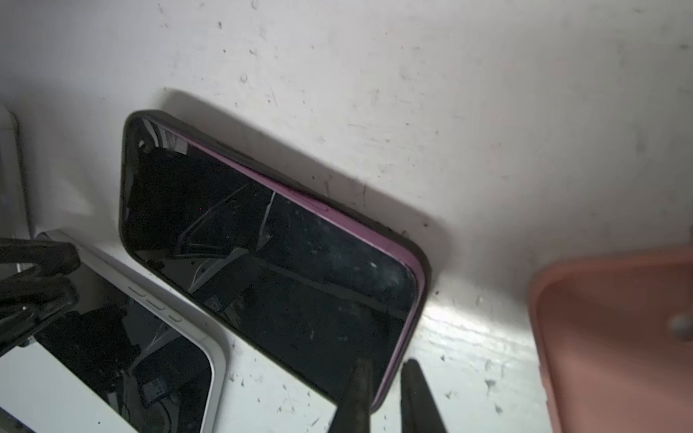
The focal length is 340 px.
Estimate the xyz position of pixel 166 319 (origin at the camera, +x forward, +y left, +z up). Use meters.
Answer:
(0.190, 0.089, -0.047)

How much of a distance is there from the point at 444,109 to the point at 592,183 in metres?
0.052

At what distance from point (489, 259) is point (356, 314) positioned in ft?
0.173

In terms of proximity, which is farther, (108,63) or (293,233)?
(108,63)

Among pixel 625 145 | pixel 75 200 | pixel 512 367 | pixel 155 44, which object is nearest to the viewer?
pixel 625 145

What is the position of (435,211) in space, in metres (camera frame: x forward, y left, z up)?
(0.123, -0.033, 0.002)

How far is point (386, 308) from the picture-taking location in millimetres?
127

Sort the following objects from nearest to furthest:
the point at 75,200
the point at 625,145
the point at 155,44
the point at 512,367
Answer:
the point at 625,145, the point at 512,367, the point at 155,44, the point at 75,200

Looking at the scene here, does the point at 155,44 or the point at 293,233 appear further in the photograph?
the point at 155,44

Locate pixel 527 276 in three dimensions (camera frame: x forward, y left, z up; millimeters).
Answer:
(115, -63, -19)

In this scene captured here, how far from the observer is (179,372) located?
191mm

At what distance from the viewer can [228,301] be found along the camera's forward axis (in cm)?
16.5

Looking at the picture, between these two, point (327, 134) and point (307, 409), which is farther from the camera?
point (307, 409)

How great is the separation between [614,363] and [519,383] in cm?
3.2

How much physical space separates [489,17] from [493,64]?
0.047 feet

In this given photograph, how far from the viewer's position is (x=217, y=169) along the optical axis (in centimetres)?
15.0

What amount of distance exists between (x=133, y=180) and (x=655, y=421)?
0.734 feet

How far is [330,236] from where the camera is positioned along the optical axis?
0.130m

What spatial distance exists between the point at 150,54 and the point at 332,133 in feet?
0.333

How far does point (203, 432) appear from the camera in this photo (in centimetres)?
19.2

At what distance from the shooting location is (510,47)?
10.1cm

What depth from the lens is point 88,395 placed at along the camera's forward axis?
9.72 inches

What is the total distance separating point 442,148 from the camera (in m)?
0.117
